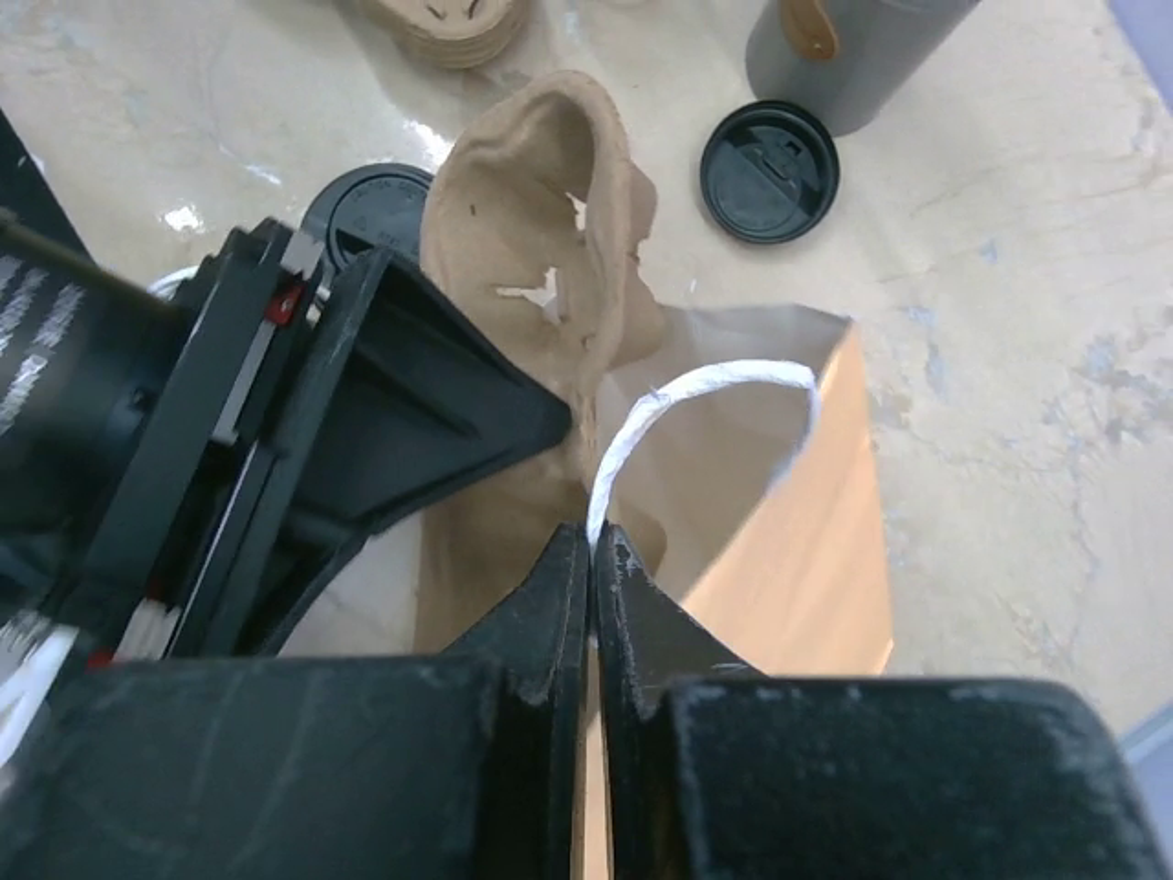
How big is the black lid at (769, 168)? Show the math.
True size ≈ 9.1 cm
Edge pixels: (769, 101), (769, 242)
Size in the image = 242 − 101 = 141 px
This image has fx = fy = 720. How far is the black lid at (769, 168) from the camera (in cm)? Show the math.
Distance = focal length × true size ÷ size in the image = 720 × 9.1 ÷ 141 = 46.5 cm
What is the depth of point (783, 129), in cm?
48.2
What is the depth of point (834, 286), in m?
0.49
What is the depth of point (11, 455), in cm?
12.5
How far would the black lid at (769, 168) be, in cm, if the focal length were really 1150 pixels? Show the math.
Distance = focal length × true size ÷ size in the image = 1150 × 9.1 ÷ 141 = 74.2 cm
